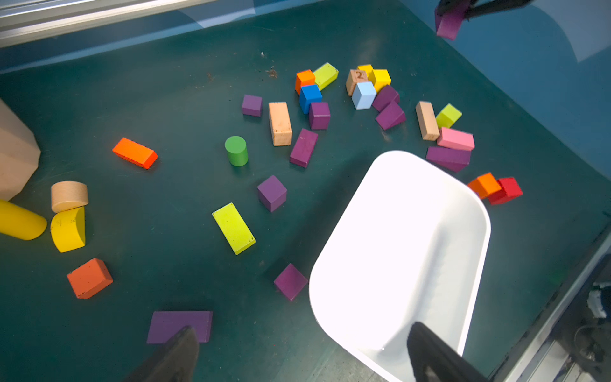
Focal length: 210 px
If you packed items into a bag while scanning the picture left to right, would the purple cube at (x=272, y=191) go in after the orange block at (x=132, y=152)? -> Yes.
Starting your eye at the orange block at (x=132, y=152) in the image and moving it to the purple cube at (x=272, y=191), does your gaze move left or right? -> Right.
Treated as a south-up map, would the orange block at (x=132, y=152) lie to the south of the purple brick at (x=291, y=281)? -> Yes.
